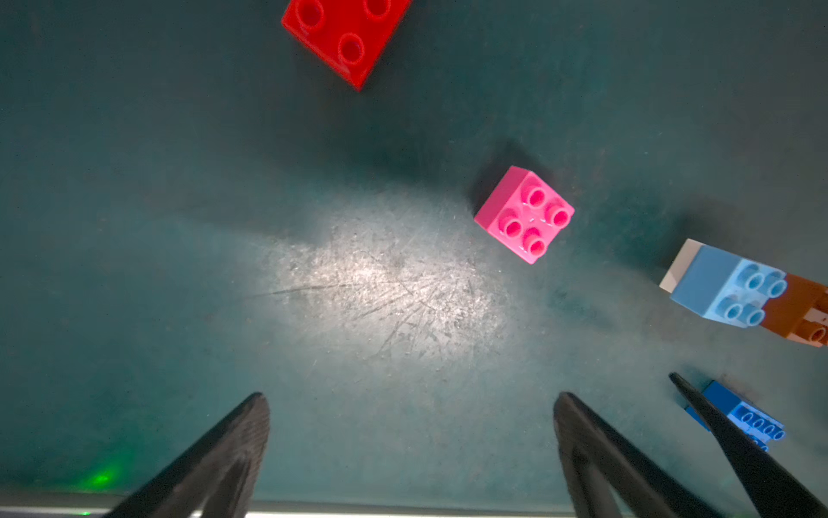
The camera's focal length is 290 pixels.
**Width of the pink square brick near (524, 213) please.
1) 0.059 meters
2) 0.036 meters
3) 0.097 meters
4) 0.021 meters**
2)

